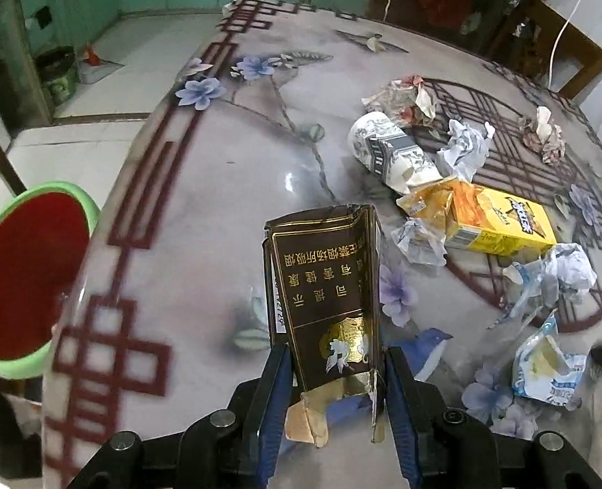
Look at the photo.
distance camera the spot at (142, 185)
Answer: approximately 283 mm
what is distance of the spot at (429, 367) to the camera
Answer: approximately 233 mm
Could you estimate how far the spot at (194, 39) is from the camera?
Answer: approximately 1851 mm
What's the distance between the spot at (142, 185) and the spot at (259, 70)?
Answer: approximately 231 mm
In this picture, how far from the camera is the spot at (173, 207)?
Answer: approximately 275 mm
Estimate the real-world distance between the spot at (173, 207) and the spot at (513, 189).
Answer: approximately 389 mm
How far is it from the spot at (194, 39) over to the spot at (496, 50)?
Answer: approximately 1800 mm
